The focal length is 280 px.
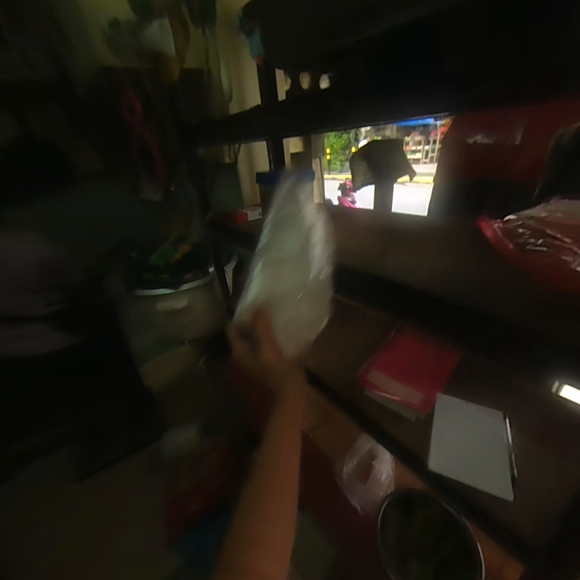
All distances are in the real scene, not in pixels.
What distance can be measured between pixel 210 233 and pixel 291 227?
0.52 metres

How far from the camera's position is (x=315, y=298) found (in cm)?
34.7

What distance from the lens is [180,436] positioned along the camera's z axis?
102.6cm

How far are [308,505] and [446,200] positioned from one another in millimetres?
1530

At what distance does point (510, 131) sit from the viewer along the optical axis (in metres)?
1.14

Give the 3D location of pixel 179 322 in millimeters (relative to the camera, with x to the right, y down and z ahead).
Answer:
(-363, 107, 929)

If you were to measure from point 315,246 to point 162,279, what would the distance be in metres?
0.65

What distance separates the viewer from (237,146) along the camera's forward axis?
84.1cm

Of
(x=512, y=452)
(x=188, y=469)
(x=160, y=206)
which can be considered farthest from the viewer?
(x=160, y=206)

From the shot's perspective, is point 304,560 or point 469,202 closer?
point 304,560

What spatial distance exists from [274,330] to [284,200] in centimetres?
15.4

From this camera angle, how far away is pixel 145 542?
101.6cm

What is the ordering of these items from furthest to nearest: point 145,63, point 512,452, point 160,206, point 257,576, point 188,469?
point 160,206 > point 188,469 > point 145,63 > point 512,452 > point 257,576

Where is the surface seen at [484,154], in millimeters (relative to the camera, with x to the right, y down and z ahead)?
(893, -623, 1295)

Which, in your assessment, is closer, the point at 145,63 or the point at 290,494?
the point at 290,494

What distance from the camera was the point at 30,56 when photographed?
1013 millimetres

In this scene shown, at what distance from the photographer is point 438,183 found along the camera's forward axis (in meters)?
1.48

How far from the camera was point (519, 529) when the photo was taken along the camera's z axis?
1.138 ft

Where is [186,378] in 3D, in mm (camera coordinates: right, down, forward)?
(-368, 315, 1008)

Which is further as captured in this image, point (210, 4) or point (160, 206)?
point (160, 206)

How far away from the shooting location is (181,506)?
103.3cm

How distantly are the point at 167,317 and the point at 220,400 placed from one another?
0.38 meters

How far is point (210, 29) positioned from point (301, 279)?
0.49 metres
